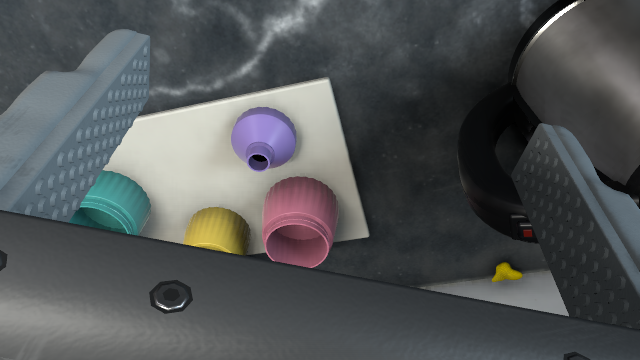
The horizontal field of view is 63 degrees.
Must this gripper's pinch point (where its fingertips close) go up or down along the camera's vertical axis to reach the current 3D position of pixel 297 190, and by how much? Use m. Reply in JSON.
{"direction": "down", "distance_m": 0.031}

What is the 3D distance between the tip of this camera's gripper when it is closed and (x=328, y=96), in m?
0.34

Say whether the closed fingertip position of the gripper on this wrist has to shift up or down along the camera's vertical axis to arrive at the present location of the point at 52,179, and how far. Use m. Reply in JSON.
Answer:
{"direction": "down", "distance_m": 0.020}

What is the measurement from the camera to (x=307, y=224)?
495mm

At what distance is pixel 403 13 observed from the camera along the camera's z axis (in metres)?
0.44

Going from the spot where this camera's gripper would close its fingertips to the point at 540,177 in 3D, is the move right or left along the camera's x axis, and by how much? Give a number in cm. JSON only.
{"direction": "right", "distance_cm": 5.4}

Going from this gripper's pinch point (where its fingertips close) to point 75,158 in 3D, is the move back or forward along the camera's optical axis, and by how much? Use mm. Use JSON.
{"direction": "back", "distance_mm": 48}

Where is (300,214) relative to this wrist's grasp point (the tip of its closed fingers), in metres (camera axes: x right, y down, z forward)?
(-0.026, 0.053, 0.350)

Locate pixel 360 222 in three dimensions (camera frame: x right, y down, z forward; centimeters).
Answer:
(4.5, 4.7, 57.4)

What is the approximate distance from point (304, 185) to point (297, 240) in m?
0.08

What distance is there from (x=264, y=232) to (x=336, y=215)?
3.00 inches

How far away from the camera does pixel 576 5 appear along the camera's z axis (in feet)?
1.34

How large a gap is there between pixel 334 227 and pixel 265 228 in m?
0.07

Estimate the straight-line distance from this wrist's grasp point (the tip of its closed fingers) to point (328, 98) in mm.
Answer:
338

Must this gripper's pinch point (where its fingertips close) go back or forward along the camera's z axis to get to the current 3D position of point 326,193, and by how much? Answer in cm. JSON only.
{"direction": "forward", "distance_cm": 38.2}

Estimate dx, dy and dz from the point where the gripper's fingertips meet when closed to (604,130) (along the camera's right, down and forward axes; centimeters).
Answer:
(17.6, -1.2, 18.5)

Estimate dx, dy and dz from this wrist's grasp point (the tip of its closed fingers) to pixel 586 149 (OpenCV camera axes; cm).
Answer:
(17.2, 0.0, 19.8)

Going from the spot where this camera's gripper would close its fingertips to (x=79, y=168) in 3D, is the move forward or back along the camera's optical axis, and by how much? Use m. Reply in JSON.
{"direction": "back", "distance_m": 0.044}

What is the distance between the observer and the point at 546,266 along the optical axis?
612 millimetres

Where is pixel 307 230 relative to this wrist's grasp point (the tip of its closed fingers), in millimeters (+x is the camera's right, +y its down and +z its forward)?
(-20, 75, 413)
